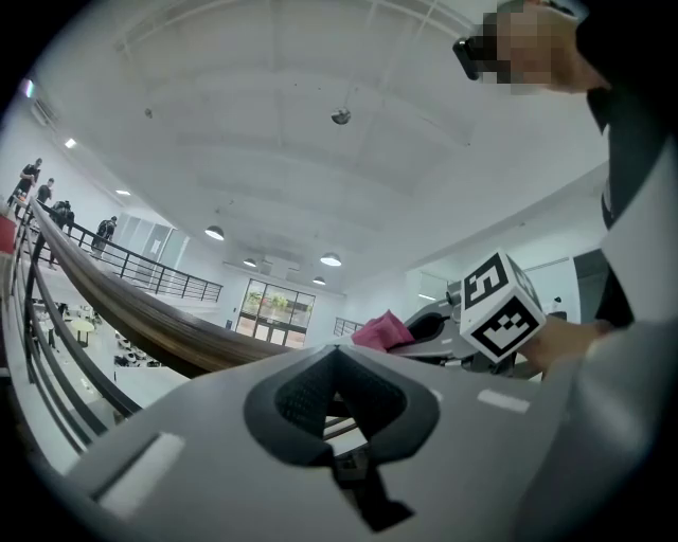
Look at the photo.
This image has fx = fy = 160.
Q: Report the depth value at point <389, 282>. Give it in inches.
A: 136.4
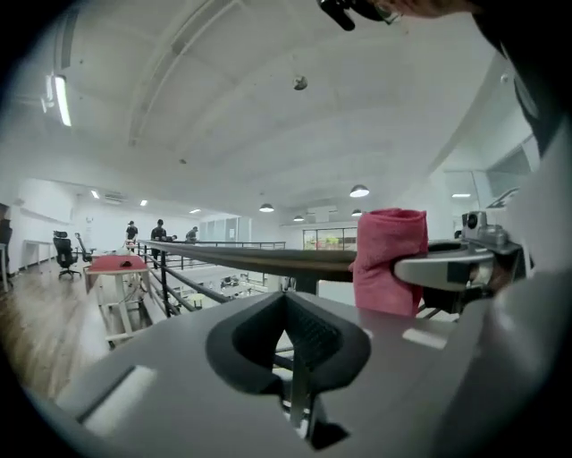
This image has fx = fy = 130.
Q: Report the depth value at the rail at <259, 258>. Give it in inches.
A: 15.5
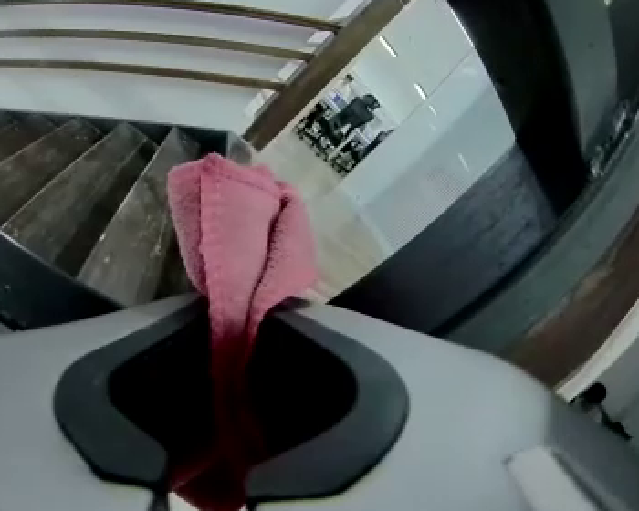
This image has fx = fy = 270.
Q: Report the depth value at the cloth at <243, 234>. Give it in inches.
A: 3.8
